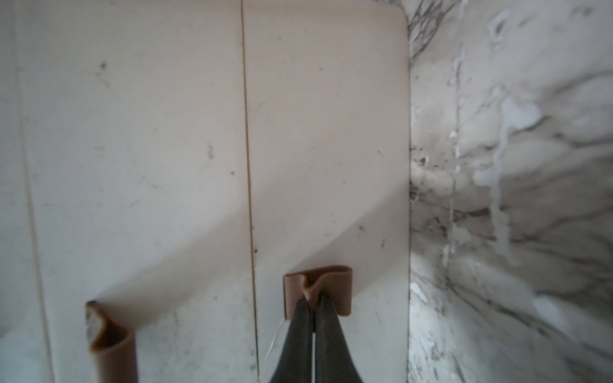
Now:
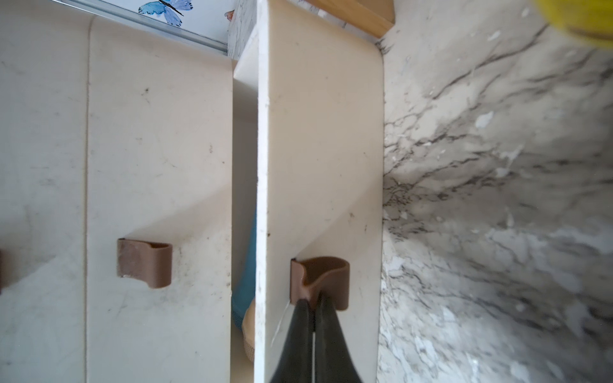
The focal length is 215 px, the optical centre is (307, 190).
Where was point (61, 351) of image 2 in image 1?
out of view
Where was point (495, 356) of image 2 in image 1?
out of view
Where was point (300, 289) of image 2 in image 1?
moved
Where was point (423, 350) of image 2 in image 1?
out of view
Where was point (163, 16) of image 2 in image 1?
out of view
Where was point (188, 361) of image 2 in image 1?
out of view
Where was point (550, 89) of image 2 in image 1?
out of view
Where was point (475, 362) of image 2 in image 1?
out of view
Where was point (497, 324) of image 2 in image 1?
out of view
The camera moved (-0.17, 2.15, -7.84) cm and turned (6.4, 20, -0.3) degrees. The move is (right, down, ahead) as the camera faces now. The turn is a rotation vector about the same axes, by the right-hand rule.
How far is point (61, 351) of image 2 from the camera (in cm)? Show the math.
Match in image 1: out of view, so can't triangulate
Depth: about 11.3 cm
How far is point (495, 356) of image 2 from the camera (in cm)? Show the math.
Match in image 1: out of view, so can't triangulate
Depth: about 8.6 cm
